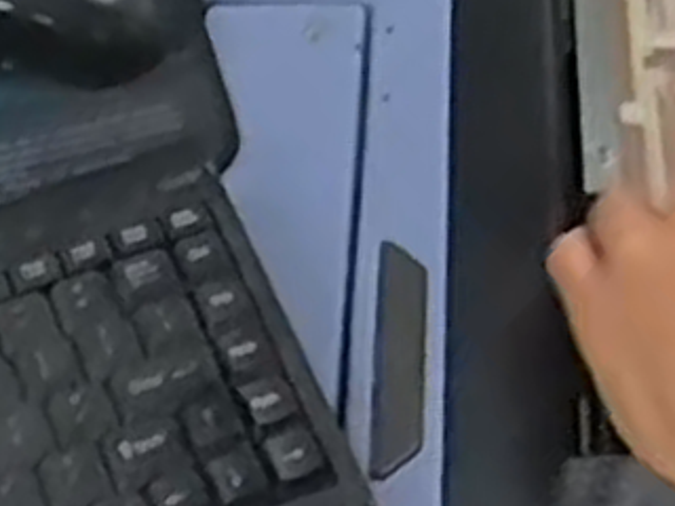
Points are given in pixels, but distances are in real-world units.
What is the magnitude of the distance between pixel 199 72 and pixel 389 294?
11.7cm

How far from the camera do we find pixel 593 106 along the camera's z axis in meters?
0.525

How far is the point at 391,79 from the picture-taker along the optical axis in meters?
0.543

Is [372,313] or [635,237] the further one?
[372,313]

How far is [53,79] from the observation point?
0.546 m

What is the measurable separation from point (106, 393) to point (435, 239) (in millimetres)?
124

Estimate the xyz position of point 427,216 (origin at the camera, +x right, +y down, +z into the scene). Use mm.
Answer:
(29, -12, 501)

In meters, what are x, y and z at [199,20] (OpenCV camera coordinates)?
(-0.052, -0.087, 0.561)

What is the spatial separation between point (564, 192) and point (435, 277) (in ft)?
0.182

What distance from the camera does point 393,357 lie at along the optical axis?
466 mm

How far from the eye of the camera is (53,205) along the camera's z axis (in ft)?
1.598

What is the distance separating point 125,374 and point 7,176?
0.114m

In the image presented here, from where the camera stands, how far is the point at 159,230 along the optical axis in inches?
18.50

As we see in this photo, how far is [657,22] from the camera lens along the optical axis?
1.812 ft

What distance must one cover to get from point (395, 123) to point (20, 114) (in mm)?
135

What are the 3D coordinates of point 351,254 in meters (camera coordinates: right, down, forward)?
(0.004, 0.000, 0.497)

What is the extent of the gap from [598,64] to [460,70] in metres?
0.048

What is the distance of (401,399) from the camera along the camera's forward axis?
45.6 centimetres

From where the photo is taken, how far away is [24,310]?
0.454 meters
